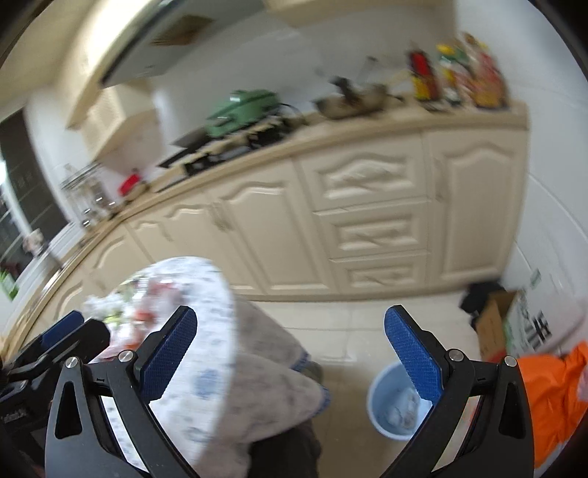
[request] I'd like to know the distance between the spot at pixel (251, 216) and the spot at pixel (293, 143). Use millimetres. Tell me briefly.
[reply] Straight line: 343 millimetres.
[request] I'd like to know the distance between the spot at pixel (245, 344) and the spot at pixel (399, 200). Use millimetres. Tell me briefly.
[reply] Straight line: 629 millimetres.
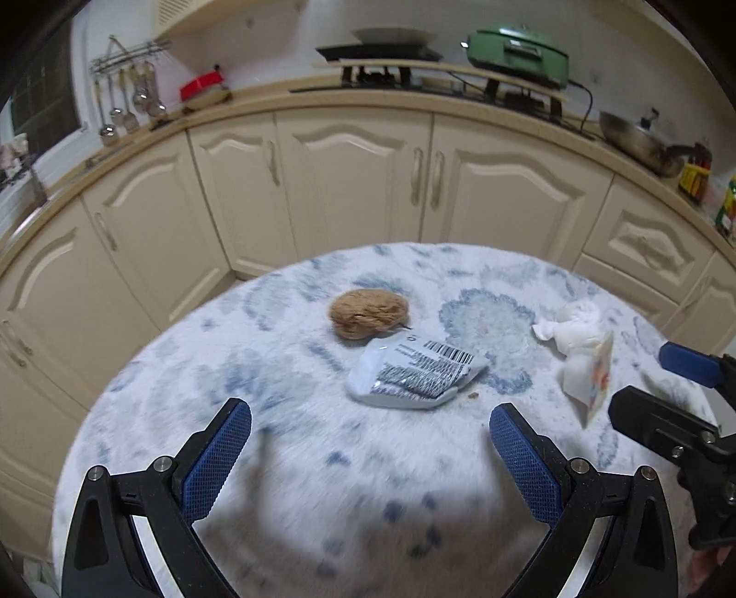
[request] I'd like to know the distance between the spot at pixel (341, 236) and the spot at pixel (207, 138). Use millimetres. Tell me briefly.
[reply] Straight line: 558 millimetres.
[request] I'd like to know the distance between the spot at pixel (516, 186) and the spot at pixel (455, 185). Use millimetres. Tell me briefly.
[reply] Straight line: 132 millimetres.
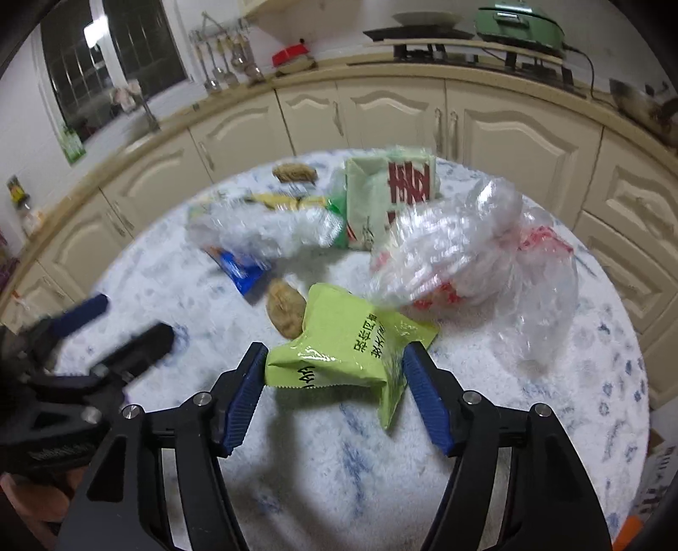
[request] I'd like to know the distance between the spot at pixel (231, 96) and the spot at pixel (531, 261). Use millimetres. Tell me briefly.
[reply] Straight line: 1171 millimetres.
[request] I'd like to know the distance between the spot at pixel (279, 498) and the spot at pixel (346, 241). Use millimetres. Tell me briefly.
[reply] Straight line: 162 millimetres.
